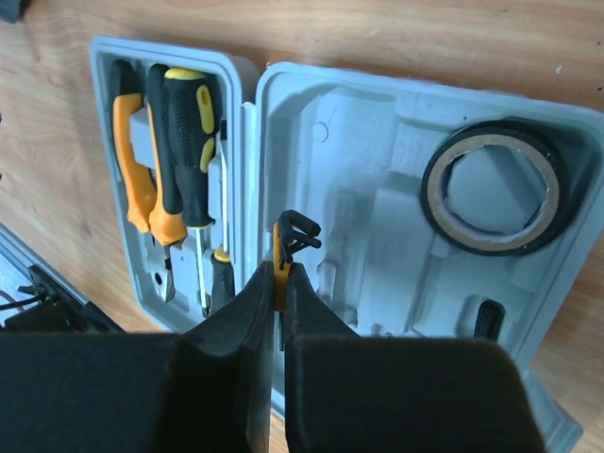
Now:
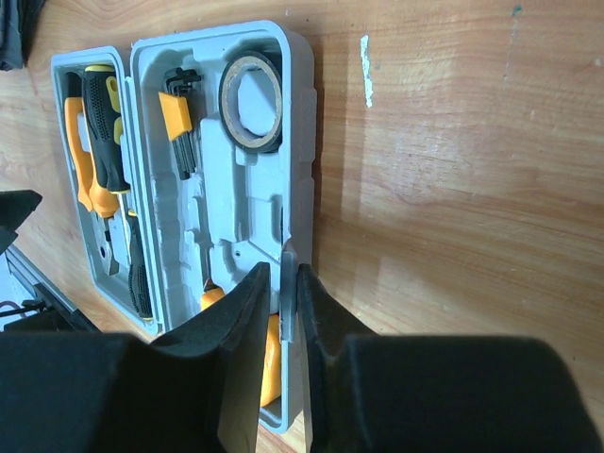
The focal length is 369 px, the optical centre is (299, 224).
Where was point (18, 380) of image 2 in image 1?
on the gripper
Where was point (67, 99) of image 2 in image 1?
[118, 97]
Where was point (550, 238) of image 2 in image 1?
out of view
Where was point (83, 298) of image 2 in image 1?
[103, 296]
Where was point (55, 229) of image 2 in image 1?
[62, 218]
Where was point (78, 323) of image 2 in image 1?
[94, 318]
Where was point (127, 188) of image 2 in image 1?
[211, 223]
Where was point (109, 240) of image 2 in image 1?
[169, 268]
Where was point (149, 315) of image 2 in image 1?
hidden
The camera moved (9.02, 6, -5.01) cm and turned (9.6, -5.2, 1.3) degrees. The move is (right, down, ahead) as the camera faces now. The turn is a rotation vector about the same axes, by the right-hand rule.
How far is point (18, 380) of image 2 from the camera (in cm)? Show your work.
Same point in image 1: it moves with the camera, so can't triangulate
Estimated depth ≈ 3.1 cm
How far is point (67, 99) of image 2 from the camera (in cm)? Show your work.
Same point in image 1: (118, 97)
Lens distortion: small
Corrected for the turn = (118, 97) rotated by (-9.6, 5.2, -1.3) degrees = (162, 170)
Parallax in x = 162 − 67 = 95 px
Pixels from centre = 162 − 299 = -137 px
Depth = (focal length × move right − pixels from centre × move ahead) ÷ parallax = (369 × 9.02 − (-137) × (-5.01)) ÷ 95 = (3328.38 − 686.37) ÷ 95 = 2642.01 ÷ 95 = 27.8 cm
